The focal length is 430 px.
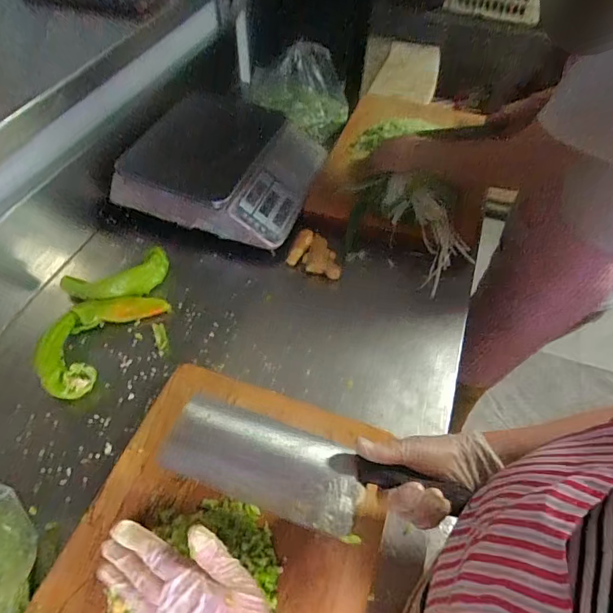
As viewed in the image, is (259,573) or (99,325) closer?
(259,573)

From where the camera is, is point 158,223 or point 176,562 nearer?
point 176,562

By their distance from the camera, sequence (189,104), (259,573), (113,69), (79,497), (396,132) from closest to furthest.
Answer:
(259,573) → (79,497) → (113,69) → (189,104) → (396,132)

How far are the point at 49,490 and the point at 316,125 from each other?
91.6cm

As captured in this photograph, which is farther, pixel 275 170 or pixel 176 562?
pixel 275 170

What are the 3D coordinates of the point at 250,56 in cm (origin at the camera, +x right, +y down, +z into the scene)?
(-13.7, -61.0, 104.8)

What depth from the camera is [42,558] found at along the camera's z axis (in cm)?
53.1

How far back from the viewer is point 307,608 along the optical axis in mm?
466

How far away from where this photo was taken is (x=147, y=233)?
0.862 m

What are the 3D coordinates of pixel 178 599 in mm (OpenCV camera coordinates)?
(-108, 247, 362)

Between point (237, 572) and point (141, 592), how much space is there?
0.293 feet

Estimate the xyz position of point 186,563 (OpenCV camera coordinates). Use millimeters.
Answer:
(-105, 225, 378)

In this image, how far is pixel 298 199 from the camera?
2.848ft

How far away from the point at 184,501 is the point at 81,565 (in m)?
0.128

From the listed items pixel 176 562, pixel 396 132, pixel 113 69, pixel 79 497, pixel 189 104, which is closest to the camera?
pixel 176 562

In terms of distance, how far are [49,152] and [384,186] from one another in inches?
23.99

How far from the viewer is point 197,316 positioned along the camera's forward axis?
2.462 ft

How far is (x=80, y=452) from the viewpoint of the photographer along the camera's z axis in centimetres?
59.8

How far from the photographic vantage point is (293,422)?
0.584 meters

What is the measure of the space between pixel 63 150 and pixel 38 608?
697 millimetres

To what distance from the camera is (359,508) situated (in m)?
0.424

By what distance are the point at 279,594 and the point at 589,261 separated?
74.1cm

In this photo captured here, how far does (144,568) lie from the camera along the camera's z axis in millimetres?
379
